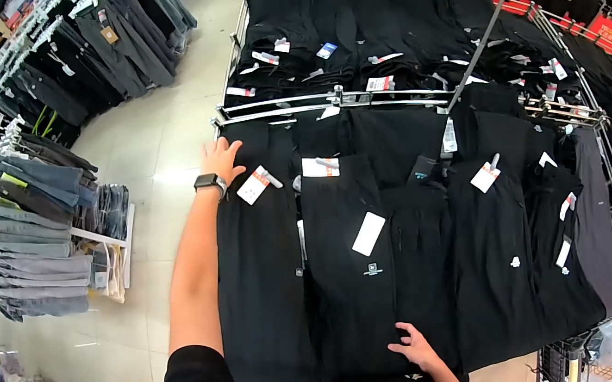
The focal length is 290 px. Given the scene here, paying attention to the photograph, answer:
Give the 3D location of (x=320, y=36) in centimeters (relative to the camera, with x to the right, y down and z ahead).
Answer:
(4.6, -63.7, 104.2)

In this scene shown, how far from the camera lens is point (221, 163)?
0.580m

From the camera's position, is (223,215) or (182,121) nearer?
(223,215)

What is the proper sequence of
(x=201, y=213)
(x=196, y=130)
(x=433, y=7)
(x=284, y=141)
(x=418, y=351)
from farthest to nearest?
(x=196, y=130) > (x=433, y=7) > (x=284, y=141) > (x=418, y=351) > (x=201, y=213)

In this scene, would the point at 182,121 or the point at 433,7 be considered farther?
the point at 182,121

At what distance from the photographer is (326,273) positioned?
2.238 ft

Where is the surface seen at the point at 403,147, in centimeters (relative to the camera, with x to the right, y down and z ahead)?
(25.3, -11.8, 71.1)

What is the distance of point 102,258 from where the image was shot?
1632 mm

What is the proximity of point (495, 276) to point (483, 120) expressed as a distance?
412 mm

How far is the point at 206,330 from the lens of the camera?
299 mm

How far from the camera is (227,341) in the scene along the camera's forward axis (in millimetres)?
592

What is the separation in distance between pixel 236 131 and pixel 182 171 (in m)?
1.277

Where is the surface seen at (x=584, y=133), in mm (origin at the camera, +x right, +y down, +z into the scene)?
(936, -245, 609)

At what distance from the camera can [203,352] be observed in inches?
10.42

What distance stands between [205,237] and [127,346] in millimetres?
1838

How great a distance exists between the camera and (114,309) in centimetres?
175.8

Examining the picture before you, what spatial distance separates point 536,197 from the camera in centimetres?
63.7

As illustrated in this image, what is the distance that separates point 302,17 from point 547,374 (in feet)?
5.992

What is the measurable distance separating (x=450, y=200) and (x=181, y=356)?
65.5cm

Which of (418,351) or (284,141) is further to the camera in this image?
(284,141)

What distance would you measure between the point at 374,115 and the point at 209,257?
0.545 metres

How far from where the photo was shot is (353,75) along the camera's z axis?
0.835 meters

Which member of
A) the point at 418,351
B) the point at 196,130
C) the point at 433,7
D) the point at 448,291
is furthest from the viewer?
the point at 196,130
